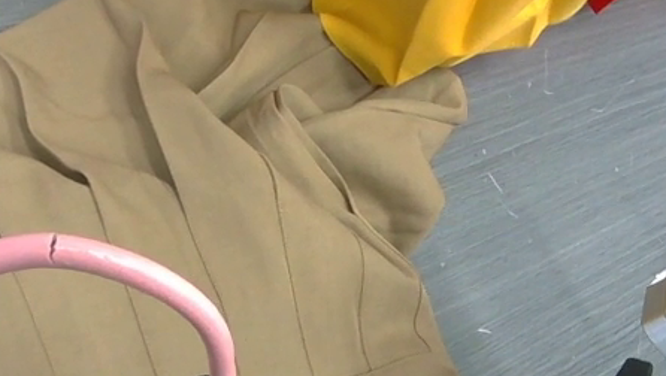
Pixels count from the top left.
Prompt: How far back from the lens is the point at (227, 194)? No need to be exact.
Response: 35 cm.

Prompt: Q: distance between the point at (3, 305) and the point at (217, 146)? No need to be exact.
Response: 14 cm.

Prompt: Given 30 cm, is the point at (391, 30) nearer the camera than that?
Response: No.

